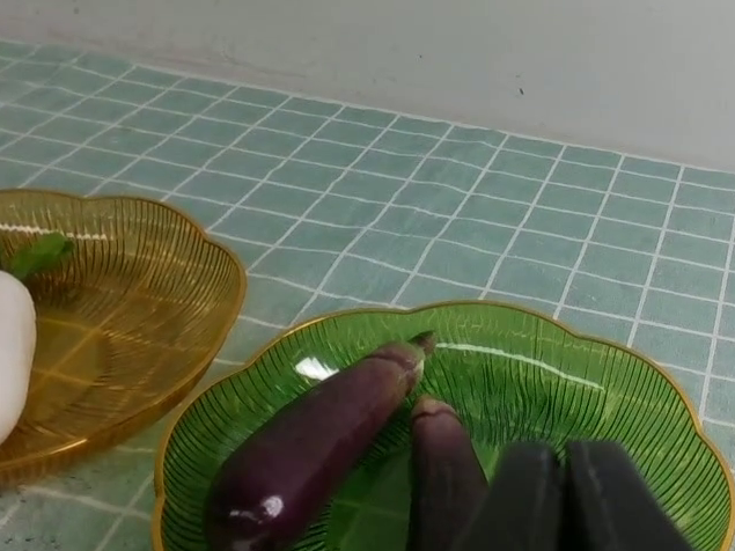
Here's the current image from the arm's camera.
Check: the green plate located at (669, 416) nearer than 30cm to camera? No
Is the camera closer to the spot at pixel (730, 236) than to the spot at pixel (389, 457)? No
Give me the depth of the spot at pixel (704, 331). ~60.6cm
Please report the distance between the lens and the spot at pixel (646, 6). ~74.9cm
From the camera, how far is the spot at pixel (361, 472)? ~50.9cm
